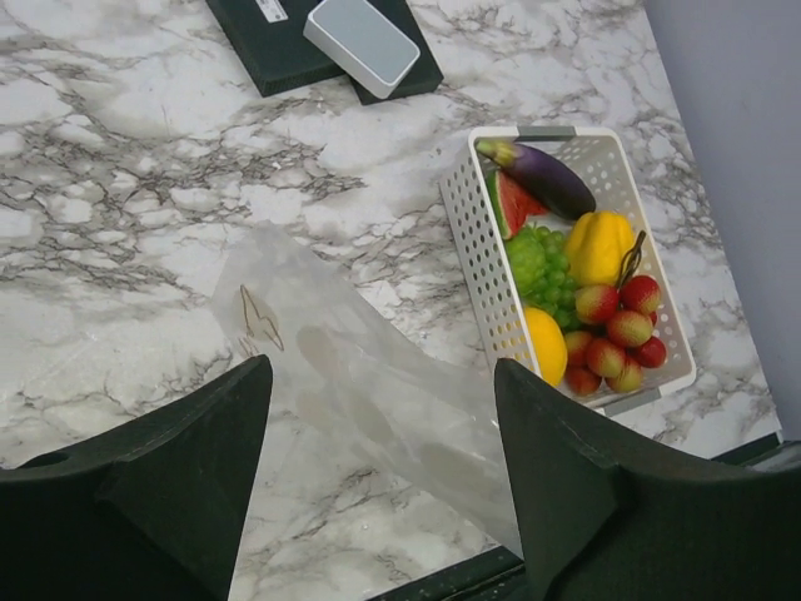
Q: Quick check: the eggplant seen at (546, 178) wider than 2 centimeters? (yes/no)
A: yes
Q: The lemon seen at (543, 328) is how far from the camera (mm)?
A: Around 471 millimeters.
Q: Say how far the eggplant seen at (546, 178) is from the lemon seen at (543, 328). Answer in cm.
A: Roughly 15.8 centimeters in a straight line.
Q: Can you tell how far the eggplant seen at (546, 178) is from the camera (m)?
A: I'd estimate 0.506 meters.
